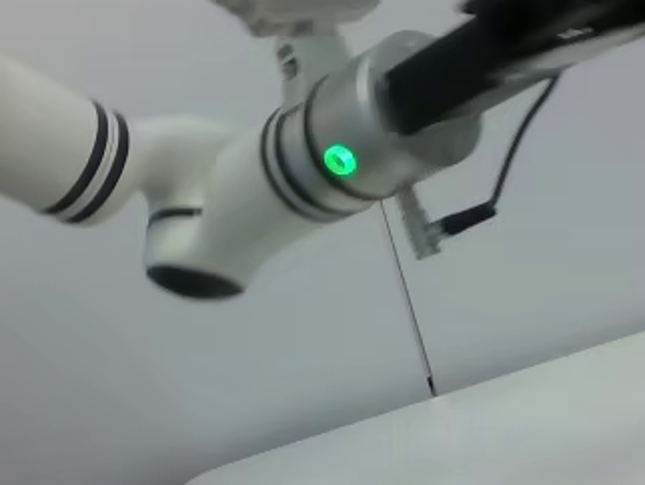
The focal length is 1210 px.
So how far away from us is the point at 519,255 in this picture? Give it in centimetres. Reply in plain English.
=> The camera sees the point at 519,255 at a depth of 85.1 cm.
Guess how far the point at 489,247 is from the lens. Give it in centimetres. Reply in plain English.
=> The depth of the point at 489,247 is 84.8 cm.
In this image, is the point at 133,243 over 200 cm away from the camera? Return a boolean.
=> false
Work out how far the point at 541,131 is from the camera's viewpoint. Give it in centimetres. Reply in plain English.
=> The camera is separated from the point at 541,131 by 83.9 cm.
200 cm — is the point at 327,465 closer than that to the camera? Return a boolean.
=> true
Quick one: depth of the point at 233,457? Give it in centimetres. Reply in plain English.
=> The estimated depth of the point at 233,457 from the camera is 85.0 cm.
